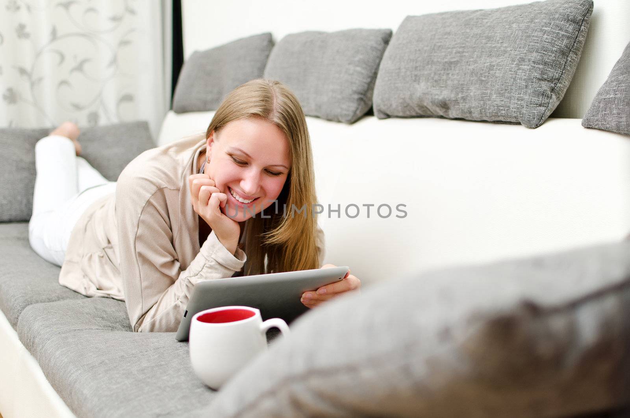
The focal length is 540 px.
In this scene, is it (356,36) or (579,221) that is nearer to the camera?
(579,221)

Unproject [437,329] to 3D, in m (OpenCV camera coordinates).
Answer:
(0.07, 0.07, 0.33)

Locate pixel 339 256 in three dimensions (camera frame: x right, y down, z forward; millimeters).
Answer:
(69, 134, 1528)

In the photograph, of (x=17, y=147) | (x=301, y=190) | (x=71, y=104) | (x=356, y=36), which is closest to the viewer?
(x=301, y=190)

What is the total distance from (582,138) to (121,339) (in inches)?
39.8

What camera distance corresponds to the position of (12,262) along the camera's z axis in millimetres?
1628

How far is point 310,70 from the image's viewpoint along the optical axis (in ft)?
6.25

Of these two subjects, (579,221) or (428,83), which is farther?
(428,83)

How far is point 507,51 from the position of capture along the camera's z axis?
1246mm

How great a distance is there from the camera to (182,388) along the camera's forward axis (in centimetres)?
84

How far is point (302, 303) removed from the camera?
1.06m

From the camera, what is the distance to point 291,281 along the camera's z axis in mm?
938

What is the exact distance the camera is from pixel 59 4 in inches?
112

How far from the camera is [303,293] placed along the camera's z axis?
3.42 ft

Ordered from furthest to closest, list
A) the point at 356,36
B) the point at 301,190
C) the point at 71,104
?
1. the point at 71,104
2. the point at 356,36
3. the point at 301,190

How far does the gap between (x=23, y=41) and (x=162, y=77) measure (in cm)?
76

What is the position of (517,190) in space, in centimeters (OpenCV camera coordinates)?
(43, -4, 115)

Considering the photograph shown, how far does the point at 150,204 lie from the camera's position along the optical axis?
1.17m

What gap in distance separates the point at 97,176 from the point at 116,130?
416 millimetres

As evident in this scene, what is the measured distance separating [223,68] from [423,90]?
1311 millimetres

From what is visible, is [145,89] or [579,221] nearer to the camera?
[579,221]

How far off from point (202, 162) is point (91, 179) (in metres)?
1.02

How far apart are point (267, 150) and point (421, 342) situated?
2.89ft
